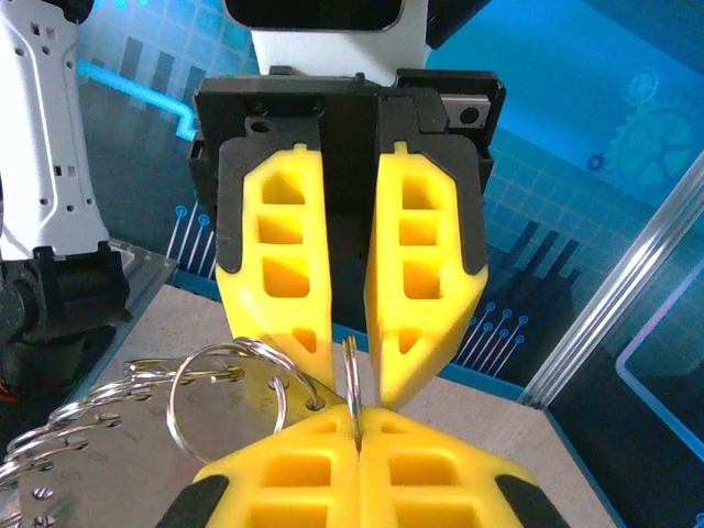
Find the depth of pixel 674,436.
62.0 cm.
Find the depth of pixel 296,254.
10.0 cm.
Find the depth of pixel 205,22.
57.4 cm.
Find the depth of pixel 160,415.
9.3 cm.
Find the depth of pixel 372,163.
13.8 cm.
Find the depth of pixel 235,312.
9.8 cm.
